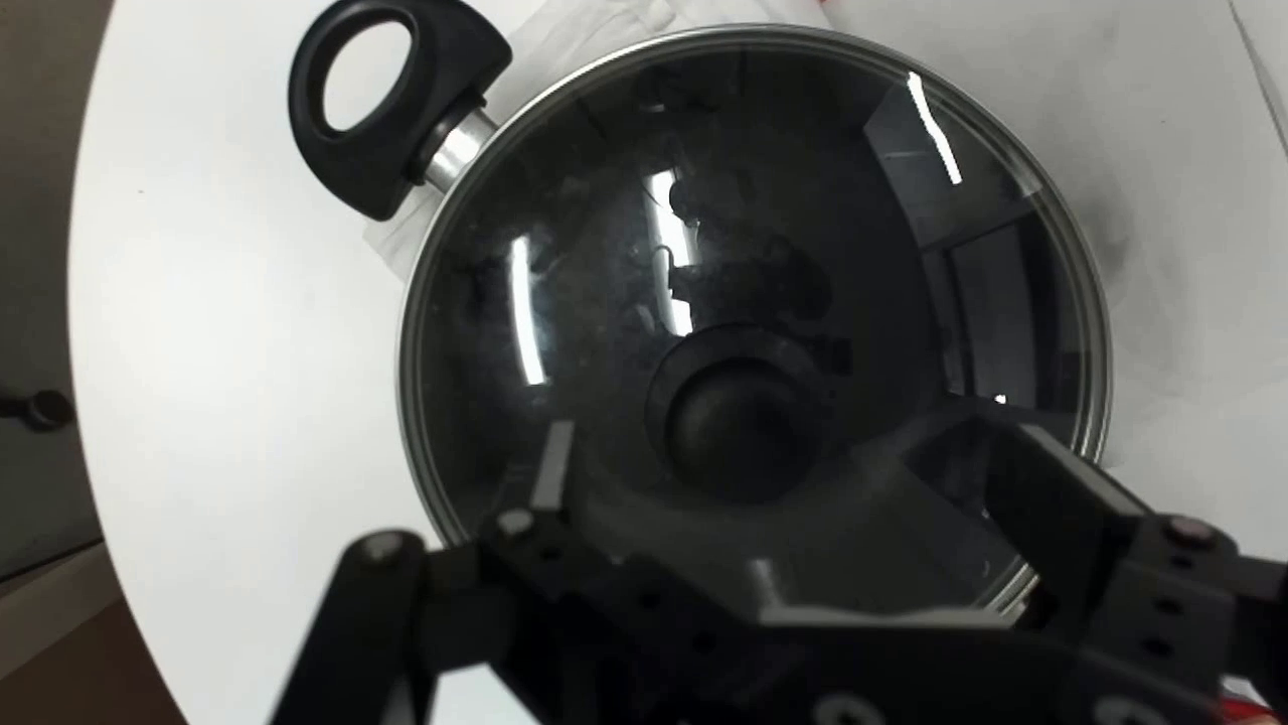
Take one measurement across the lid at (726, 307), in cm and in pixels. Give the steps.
True size ≈ 23.7 cm
Edges: (429, 238), (1105, 397)
Size in the image = sqrt((1105 - 429)^2 + (397 - 238)^2) = 694 px
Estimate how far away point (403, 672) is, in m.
0.088
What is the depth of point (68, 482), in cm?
133.0
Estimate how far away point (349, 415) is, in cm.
39.8
